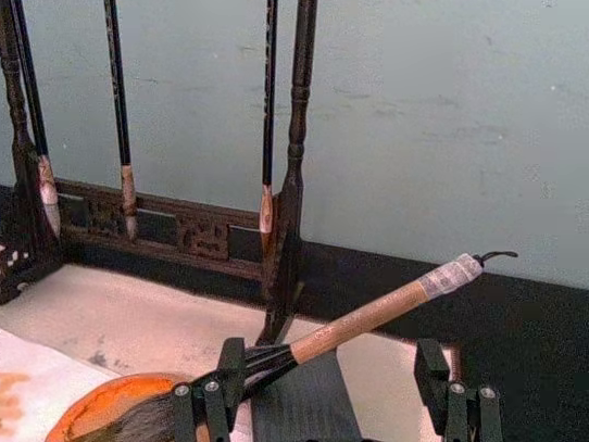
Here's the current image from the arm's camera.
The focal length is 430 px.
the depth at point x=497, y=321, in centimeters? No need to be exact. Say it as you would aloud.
Forty centimetres.
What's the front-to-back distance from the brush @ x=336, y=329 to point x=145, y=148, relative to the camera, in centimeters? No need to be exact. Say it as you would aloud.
Thirty-two centimetres.
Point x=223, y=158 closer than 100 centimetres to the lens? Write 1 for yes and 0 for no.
1
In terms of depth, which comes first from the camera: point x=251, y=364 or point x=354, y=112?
Point x=251, y=364.
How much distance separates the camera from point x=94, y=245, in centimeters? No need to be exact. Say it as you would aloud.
Forty-nine centimetres.
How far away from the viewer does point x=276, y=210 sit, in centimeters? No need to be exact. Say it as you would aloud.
Thirty-three centimetres.
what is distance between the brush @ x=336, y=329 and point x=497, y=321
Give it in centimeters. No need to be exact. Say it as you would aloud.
Twenty-three centimetres.
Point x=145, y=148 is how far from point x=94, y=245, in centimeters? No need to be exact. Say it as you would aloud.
Fifteen centimetres.
